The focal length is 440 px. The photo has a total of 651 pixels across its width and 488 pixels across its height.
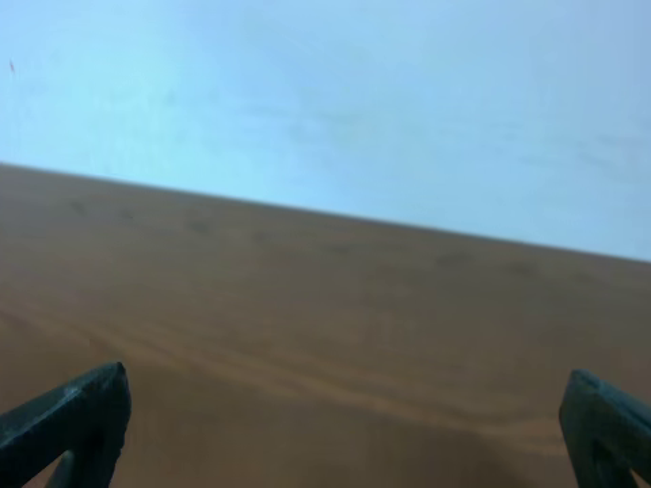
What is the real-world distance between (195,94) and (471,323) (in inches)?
18.72

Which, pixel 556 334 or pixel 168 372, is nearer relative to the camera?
pixel 168 372

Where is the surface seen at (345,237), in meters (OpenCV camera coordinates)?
(0.027, -0.008, 0.579)

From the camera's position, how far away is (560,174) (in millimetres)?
533

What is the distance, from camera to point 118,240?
550 millimetres

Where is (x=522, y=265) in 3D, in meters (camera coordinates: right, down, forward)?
(0.244, 0.026, 0.533)

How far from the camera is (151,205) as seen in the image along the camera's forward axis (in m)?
0.65

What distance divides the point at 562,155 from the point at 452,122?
140 millimetres

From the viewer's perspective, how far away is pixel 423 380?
14.17 inches

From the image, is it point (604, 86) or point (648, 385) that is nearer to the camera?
point (648, 385)

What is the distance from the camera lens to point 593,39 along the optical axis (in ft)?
1.54

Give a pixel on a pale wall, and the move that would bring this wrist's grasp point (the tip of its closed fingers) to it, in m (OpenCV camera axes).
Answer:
(350, 110), offset (0.029, -0.209, 0.477)

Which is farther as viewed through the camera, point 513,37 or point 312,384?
point 513,37

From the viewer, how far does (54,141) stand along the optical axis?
72.5cm

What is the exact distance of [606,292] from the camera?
1.583 ft

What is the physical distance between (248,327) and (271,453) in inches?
5.34

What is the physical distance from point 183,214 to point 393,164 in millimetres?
299

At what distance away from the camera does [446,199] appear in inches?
23.10
